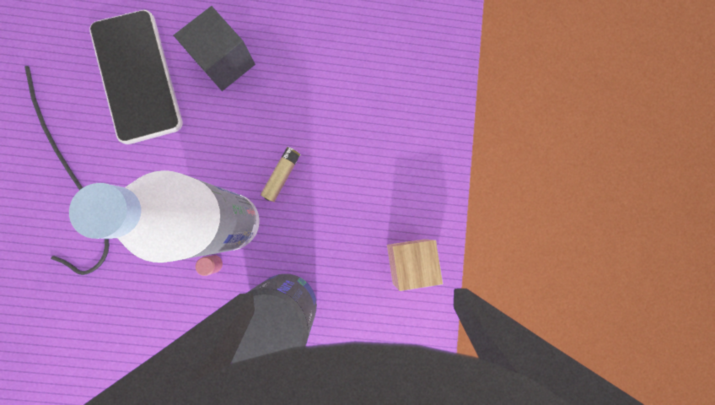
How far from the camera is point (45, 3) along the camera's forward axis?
403 mm

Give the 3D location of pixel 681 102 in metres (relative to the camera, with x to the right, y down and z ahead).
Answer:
(1.387, -0.428, 1.418)

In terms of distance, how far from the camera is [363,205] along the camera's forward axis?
401 mm

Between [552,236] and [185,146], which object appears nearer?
[185,146]

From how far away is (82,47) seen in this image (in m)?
0.40

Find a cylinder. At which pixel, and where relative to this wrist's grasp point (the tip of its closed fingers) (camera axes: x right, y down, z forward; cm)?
(208, 265), offset (-16.0, 3.0, 23.0)

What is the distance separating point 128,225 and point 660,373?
186.7cm

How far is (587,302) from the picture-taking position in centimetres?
132.4

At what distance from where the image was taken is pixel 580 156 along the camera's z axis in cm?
137.5

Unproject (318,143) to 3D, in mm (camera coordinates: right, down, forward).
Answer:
(-48, -73, 405)

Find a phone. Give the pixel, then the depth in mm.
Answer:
[136, 77], 393 mm

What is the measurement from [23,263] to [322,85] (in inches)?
15.76

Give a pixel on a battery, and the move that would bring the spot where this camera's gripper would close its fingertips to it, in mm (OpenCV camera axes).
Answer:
(280, 175), offset (-87, -69, 252)

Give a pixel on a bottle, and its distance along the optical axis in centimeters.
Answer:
(165,216), 21.3 centimeters

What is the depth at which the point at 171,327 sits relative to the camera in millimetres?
378

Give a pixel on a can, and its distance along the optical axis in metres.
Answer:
(278, 316), 0.279 metres

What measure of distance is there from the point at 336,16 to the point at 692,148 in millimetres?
1747

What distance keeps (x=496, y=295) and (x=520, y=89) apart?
0.86 metres

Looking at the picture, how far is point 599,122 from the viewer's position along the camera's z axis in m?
1.39

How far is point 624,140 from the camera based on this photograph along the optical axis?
1391 mm

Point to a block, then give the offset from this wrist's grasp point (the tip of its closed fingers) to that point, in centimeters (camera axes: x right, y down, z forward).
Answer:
[415, 264], offset (6.2, 2.8, 22.1)

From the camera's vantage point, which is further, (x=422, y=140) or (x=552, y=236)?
(x=552, y=236)
